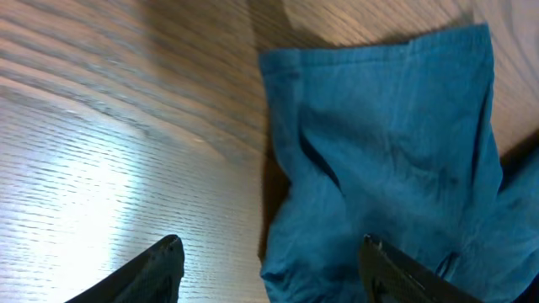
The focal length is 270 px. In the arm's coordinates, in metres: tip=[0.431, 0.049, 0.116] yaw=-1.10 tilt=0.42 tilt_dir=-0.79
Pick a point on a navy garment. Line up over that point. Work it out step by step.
Navy garment: pixel (384, 144)
Going straight down, the gripper lands at: (204, 145)
Error right in the picture ≈ 0.177 m
Error up in the picture ≈ -0.018 m
Picture right, in the arm's axes = (cos(yaw), sin(yaw)) = (cos(-1.10), sin(-1.10)) = (0.454, -0.891)
Picture up, in the arm's axes = (-sin(yaw), cos(yaw)) = (0.891, 0.454)
Move = error right × picture right + error up × picture up = 0.177 × (0.454, -0.891) + (-0.018) × (0.891, 0.454) = (0.064, -0.166) m
Target = tip + move = (0.431, 0.049) + (0.064, -0.166) = (0.495, -0.117) m
Distance to move = √(0.064² + (-0.166)²) = 0.178 m
Already lined up (within 0.02 m)? 0.178 ≥ 0.02, so no
